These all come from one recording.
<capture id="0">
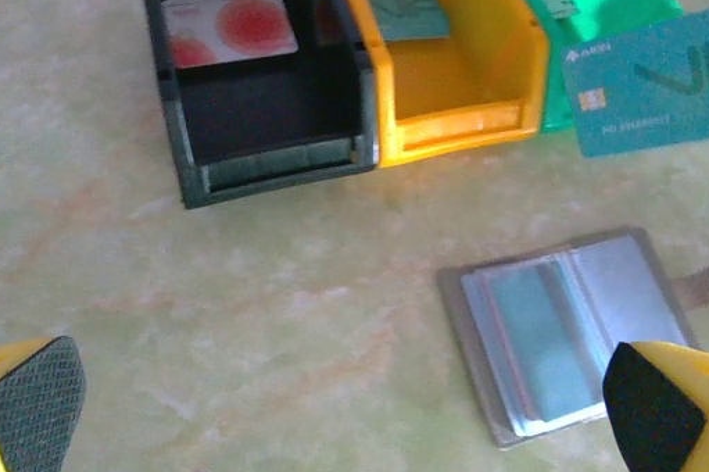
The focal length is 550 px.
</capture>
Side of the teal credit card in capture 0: right.
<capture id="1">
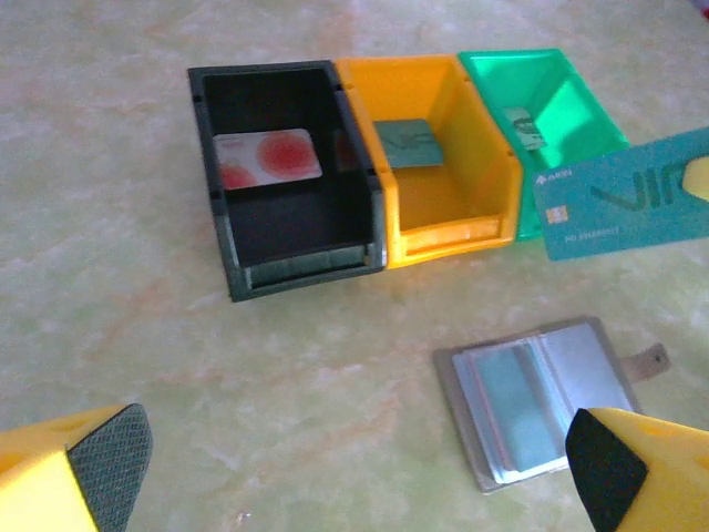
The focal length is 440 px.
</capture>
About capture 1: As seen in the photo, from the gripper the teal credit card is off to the right.
